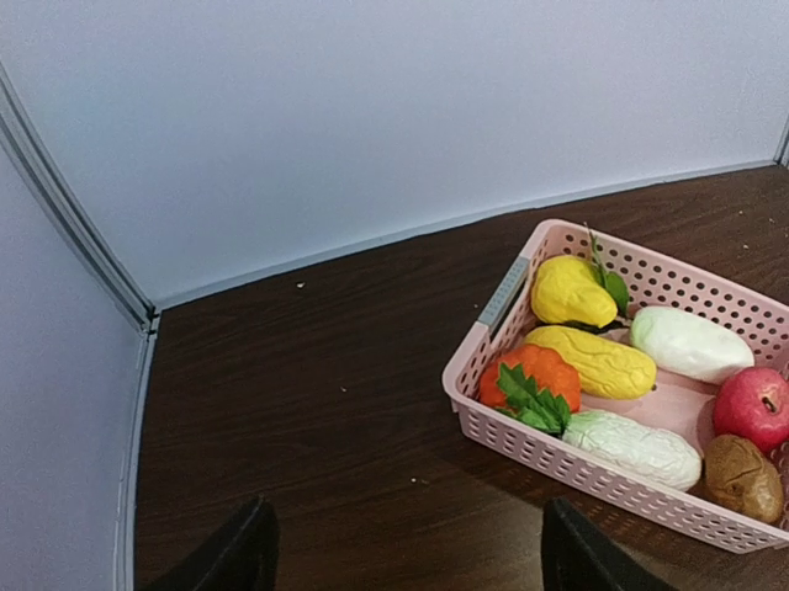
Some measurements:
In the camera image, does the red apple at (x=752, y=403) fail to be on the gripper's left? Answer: yes
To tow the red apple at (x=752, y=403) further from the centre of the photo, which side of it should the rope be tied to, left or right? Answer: right
